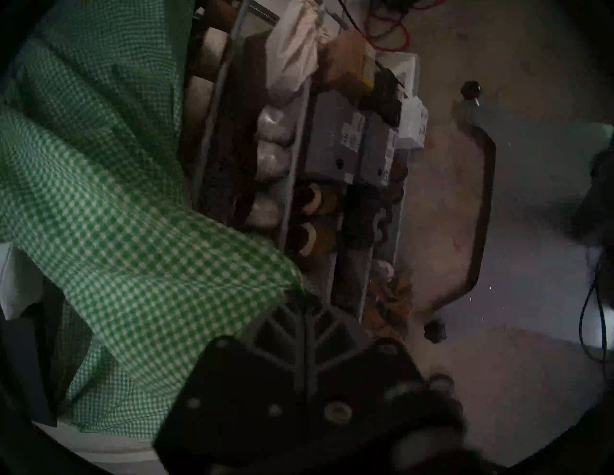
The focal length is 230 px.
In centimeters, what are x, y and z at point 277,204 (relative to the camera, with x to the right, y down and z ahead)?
(-5.2, -6.0, 43.9)

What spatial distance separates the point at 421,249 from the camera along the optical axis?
74.6 centimetres

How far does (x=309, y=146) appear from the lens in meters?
0.472

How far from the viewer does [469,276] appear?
24.91 inches

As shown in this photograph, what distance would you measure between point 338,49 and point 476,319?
741mm

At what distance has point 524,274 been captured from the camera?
18.55 inches

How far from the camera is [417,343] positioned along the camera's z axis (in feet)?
2.353

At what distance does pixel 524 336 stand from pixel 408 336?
0.342 m

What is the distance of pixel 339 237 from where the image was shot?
0.534 m

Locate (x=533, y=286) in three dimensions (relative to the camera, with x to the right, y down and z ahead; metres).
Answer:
(0.531, 0.117, 0.453)

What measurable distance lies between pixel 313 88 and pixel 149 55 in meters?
0.373

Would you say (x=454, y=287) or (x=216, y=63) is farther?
(x=454, y=287)

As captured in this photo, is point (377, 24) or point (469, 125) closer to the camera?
point (469, 125)

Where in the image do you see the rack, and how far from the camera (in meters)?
[292,172], 0.441 meters

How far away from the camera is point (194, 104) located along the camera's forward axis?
311 mm

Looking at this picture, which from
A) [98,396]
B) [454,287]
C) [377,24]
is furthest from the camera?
[377,24]

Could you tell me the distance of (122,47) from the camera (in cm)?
20.3

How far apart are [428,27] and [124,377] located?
1400 millimetres
